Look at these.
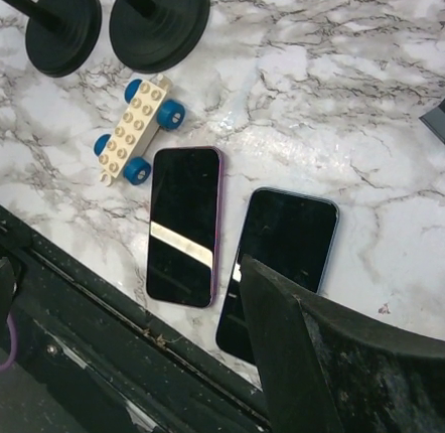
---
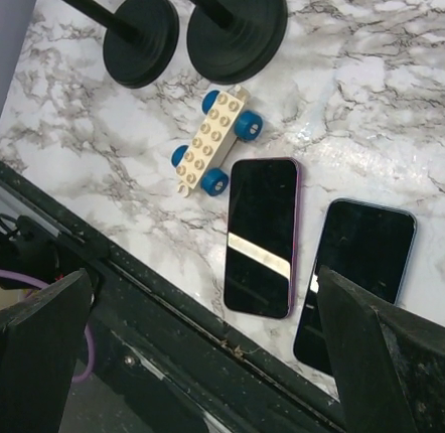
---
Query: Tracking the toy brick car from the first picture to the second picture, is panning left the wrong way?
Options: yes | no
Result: yes
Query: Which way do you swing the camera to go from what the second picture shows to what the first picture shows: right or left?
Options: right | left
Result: right
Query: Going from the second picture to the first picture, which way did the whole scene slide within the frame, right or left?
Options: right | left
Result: left
